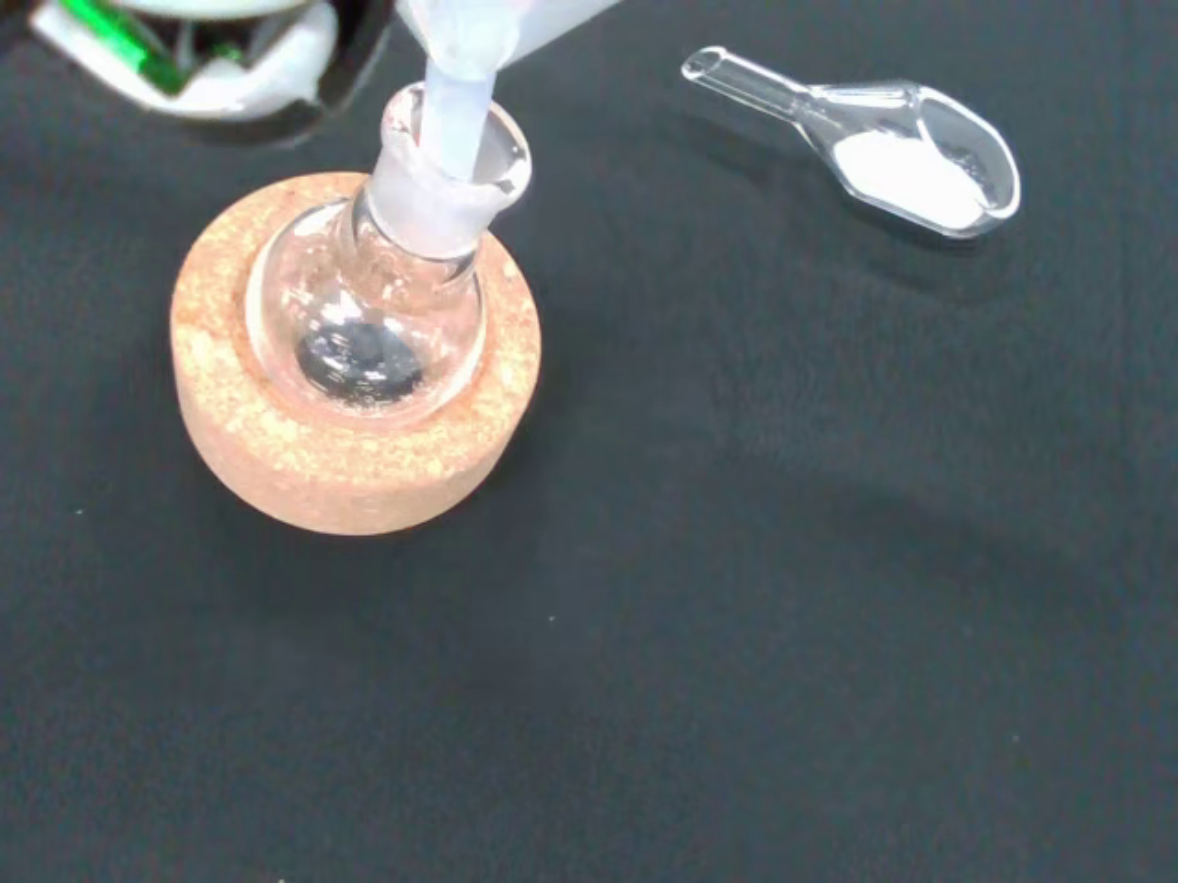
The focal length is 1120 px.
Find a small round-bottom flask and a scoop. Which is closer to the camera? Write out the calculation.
Small round-bottom flask: pixel (365, 321), depth: about 22.4 cm
Scoop: pixel (910, 151), depth: about 33.5 cm
Depths: 22.4 < 33.5
Closer to the camera: small round-bottom flask
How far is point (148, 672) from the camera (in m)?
0.232
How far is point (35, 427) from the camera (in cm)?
24.4
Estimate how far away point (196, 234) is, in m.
0.271
